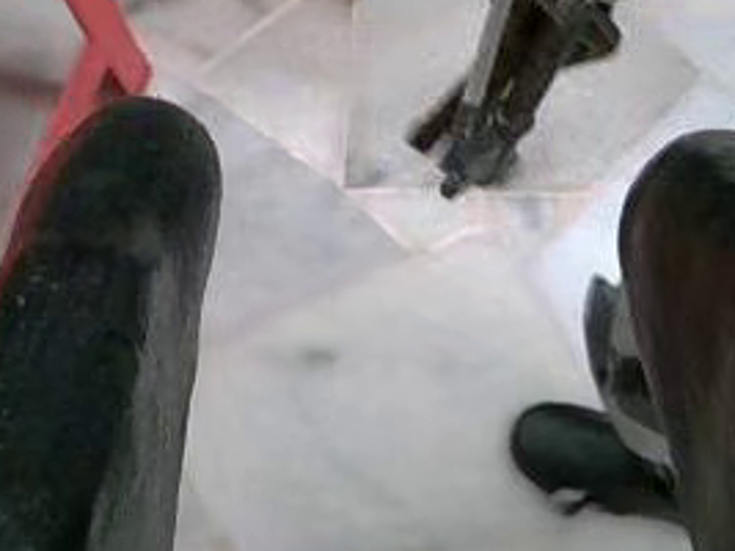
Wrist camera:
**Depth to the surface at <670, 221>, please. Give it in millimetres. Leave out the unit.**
97

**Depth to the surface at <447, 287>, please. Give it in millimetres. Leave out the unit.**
906

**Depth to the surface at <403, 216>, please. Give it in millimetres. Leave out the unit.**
923

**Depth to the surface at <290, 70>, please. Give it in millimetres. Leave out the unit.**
961

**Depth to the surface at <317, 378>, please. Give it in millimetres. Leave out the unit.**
879

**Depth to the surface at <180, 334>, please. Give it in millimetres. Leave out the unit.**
86

